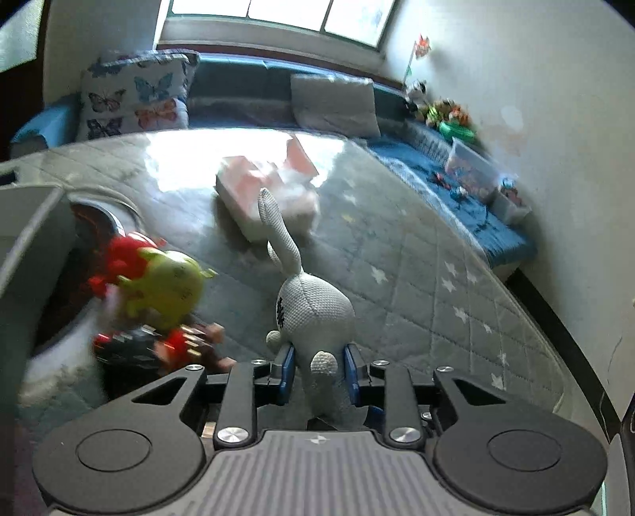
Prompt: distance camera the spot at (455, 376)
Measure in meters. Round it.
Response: I'd say 0.09 meters.

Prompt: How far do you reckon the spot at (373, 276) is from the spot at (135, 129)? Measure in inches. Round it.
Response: That's roughly 56 inches.

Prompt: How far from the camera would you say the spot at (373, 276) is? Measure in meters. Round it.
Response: About 0.32 meters.

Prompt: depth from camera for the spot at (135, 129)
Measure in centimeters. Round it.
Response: Depth: 109 centimeters.

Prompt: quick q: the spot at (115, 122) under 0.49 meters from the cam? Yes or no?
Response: No.

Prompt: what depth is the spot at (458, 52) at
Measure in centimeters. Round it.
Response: The depth is 159 centimeters.

